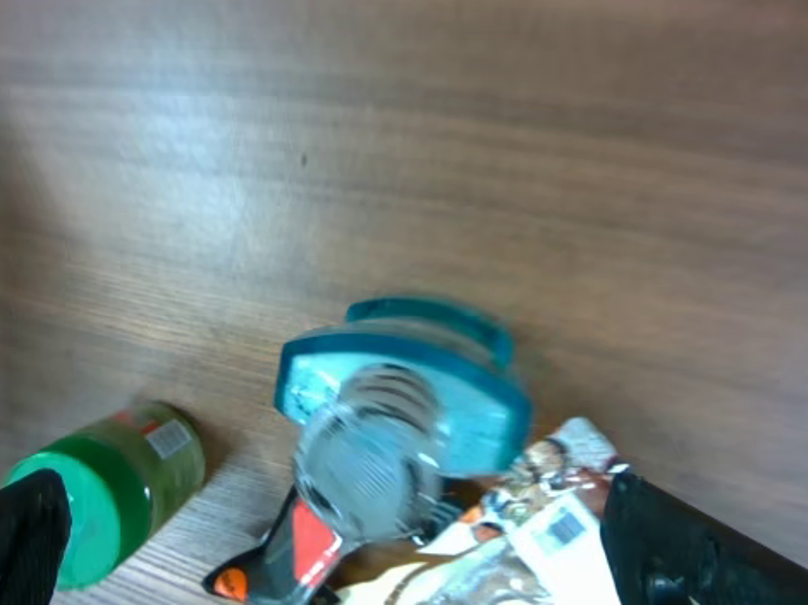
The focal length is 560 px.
Would the gripper still be short of the white barcode label at (171, 439) after advancing 88 millimetres in the direction it points? (yes/no)
Answer:
yes
Must the end effector translate rightward to align with the white barcode label at (171, 439)? (yes/no)
Answer:
no
